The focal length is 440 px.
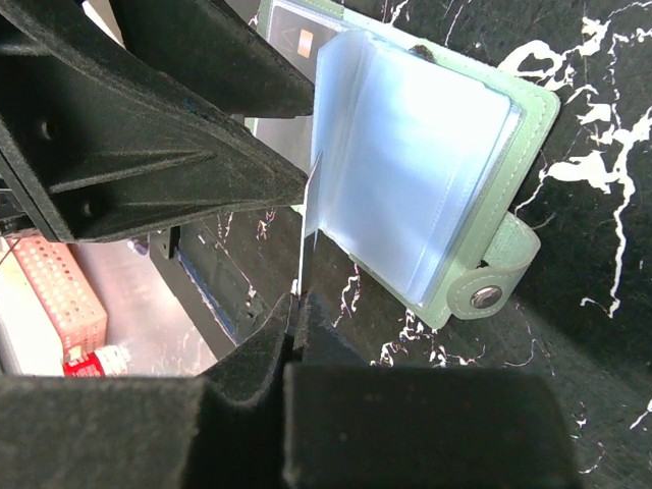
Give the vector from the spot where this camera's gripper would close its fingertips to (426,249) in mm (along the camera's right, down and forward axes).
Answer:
(50, -17, 32)

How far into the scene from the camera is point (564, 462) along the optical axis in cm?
2.9

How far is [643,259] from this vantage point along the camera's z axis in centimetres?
13.0

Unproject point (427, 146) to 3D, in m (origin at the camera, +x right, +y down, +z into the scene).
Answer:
(0.038, -0.037, 0.167)

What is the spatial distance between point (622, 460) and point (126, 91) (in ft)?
0.639

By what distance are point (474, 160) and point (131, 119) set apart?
11.3 cm

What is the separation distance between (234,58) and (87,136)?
68 mm

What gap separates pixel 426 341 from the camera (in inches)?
8.05

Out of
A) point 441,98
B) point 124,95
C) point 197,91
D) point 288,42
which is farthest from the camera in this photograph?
point 288,42

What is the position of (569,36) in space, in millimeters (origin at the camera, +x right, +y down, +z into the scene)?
(72, -62, 131)

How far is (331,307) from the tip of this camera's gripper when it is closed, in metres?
0.106

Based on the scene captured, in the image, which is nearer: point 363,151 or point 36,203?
point 36,203

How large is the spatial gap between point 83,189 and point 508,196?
14.2 centimetres

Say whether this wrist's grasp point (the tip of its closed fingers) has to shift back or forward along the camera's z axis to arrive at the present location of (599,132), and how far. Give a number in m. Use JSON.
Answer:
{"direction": "back", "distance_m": 0.018}

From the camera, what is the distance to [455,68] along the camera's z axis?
15.7 centimetres

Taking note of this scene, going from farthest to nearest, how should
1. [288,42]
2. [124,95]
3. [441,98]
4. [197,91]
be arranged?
[288,42] > [197,91] > [441,98] > [124,95]

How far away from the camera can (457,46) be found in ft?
0.517

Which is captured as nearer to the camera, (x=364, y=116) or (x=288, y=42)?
(x=364, y=116)

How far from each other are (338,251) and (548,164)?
117mm

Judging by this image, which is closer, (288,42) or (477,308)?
(477,308)

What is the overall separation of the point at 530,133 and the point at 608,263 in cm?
4.8

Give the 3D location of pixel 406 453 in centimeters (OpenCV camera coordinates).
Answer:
(0.5, 1.4, 3.0)

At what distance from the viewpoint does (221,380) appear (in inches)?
2.87

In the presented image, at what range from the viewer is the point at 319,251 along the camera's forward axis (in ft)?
0.817

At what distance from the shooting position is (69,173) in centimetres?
13.1

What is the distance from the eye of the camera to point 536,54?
139 millimetres

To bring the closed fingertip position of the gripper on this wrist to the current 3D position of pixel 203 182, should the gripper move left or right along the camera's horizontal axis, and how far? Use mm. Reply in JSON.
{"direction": "left", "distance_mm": 31}
